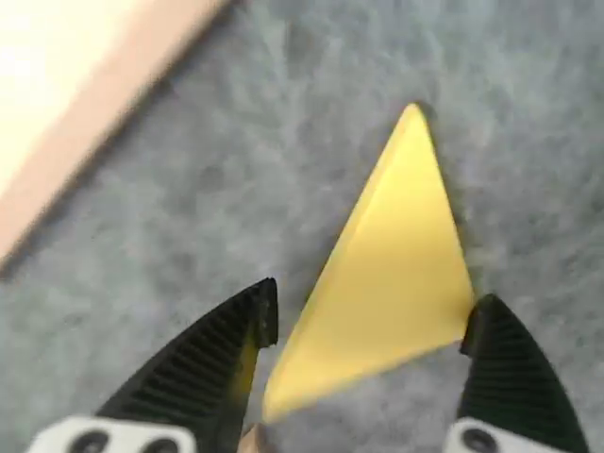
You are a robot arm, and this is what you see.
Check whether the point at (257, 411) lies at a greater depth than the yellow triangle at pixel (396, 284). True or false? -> true
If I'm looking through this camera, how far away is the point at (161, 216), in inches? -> approx. 4.8 inches
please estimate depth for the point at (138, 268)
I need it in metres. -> approx. 0.129 metres
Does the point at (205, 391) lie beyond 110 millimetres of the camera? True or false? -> false
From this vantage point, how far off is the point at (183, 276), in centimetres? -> approx. 13.0 centimetres
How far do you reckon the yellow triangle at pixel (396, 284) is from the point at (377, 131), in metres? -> approx. 0.040 metres
